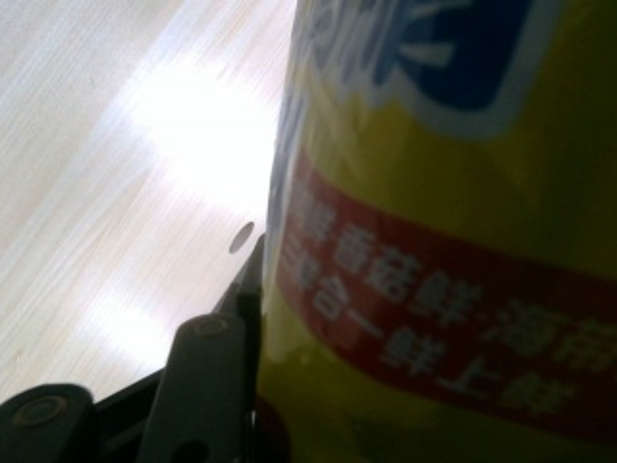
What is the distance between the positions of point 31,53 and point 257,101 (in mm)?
210

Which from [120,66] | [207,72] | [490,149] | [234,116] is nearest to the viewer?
[490,149]

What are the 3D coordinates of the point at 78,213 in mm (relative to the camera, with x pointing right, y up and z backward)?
(-130, 10, -239)

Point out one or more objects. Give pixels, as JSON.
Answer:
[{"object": "red band", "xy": [511, 319]}]

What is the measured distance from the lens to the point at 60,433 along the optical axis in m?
0.06

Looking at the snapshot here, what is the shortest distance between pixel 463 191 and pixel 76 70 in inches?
7.71

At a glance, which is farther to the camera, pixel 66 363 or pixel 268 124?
pixel 268 124

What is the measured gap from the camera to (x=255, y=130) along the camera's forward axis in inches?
15.31

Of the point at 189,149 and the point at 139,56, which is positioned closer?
the point at 139,56

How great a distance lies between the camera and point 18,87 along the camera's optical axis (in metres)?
0.17

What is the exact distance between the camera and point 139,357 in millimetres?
423

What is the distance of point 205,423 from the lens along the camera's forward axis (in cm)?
6.2

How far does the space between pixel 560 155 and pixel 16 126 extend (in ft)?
0.67

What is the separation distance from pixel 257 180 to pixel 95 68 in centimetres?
27.0

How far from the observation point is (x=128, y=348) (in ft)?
1.27

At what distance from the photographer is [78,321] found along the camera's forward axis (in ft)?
0.98

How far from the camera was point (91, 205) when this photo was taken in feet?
0.81

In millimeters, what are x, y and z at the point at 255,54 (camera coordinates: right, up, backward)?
(-39, 132, -315)
